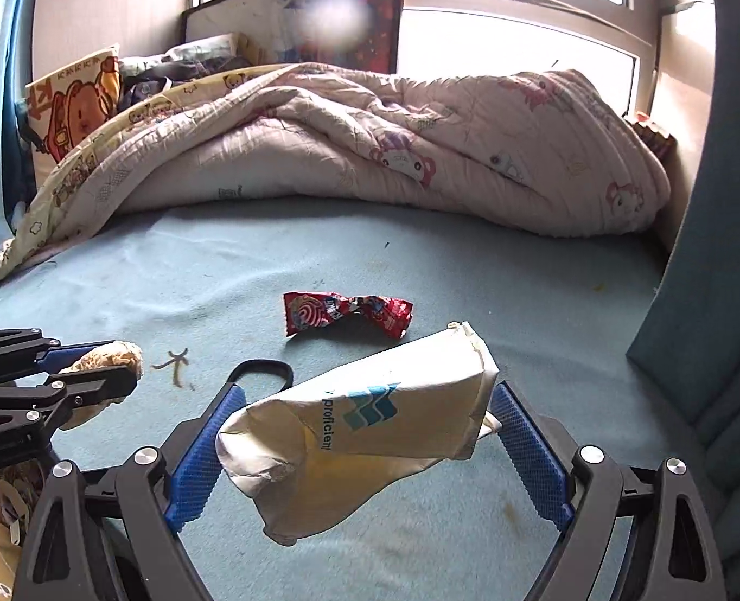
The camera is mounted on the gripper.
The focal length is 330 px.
- Assess if the white wrapper at (367,429) is at a larger distance from the camera than the point at (329,581).
- No.
- I'd like to know which is nearer the camera: the point at (549,429) or the point at (352,108). Use a full sentence.
- Out of the point at (549,429) and the point at (352,108), closest to the camera is the point at (549,429).
- Please report the distance between the lens and the point at (191,254). Use a full sentence.
- In camera coordinates, the point at (191,254) has a depth of 0.403 metres.
- From the camera's viewpoint, is the point at (434,407) closer in than the point at (206,358)?
- Yes.
- Distance between the point at (549,429) and the white wrapper at (367,429) please
Use a full sentence.
- The direct distance between the point at (549,429) and the white wrapper at (367,429) works out to 0.054 metres.
- What is the Euclidean distance between the point at (352,108) and the point at (329,581)? Use a full sentence.
- The distance from the point at (352,108) to the point at (329,581) is 0.640 metres.
